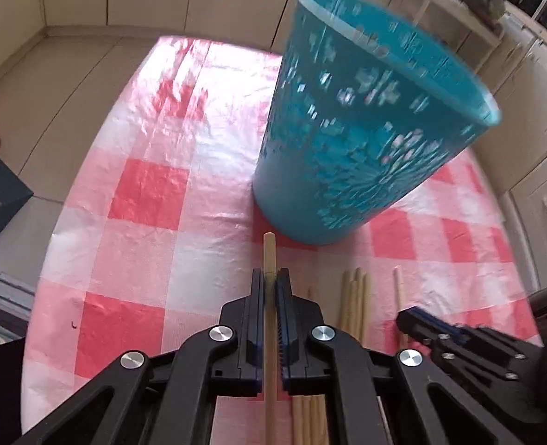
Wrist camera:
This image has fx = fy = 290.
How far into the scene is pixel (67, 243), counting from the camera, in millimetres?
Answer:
161 millimetres
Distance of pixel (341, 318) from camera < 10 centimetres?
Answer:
No
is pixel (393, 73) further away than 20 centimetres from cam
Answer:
No
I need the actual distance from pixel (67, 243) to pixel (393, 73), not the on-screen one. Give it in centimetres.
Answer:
21.5 centimetres
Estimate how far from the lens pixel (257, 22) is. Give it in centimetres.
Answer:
92.0 centimetres
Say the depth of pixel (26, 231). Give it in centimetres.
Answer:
51.3 centimetres
